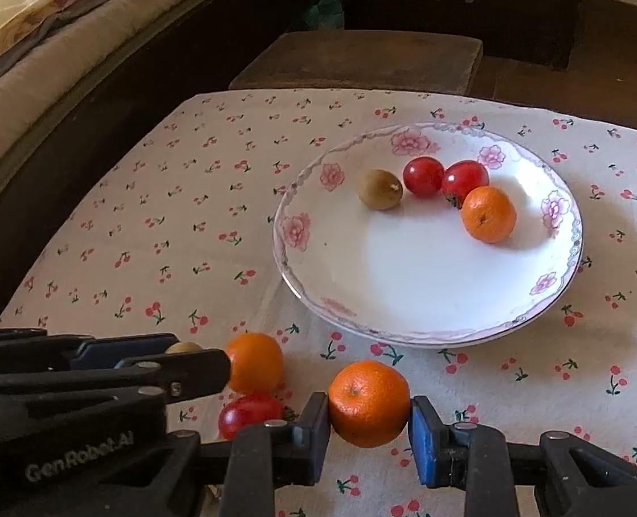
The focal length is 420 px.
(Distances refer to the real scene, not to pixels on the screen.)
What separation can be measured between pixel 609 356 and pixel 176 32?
60.1 cm

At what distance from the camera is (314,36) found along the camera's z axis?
53.0 centimetres

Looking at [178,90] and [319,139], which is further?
[178,90]

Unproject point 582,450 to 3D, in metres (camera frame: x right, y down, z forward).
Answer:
(0.055, 0.039, 0.069)

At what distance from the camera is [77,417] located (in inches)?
3.28

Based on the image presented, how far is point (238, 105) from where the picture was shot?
448 mm

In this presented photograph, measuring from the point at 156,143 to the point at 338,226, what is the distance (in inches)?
10.46

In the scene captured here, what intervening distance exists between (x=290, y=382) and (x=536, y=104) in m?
0.793

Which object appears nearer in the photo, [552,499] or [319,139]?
[552,499]

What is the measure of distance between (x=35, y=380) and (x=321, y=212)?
216 mm

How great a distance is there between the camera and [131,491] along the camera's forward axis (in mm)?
61

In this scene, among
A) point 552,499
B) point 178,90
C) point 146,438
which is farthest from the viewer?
point 178,90

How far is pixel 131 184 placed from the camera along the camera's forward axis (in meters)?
0.387

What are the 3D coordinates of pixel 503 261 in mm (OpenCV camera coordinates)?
(112, 0, 240)

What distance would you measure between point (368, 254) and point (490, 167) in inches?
4.39

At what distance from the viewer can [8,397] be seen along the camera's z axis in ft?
0.266

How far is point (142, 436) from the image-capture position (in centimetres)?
10.1

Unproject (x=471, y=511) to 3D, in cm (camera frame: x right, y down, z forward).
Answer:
(2.4, 4.0, 5.6)

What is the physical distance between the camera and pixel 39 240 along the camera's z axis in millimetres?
370

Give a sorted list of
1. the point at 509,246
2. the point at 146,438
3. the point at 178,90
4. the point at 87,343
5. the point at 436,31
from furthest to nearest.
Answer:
the point at 436,31 > the point at 178,90 > the point at 509,246 > the point at 87,343 > the point at 146,438

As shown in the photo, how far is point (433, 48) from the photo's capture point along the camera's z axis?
44.8 centimetres

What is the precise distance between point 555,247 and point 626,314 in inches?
2.44

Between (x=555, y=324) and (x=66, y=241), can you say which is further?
(x=66, y=241)
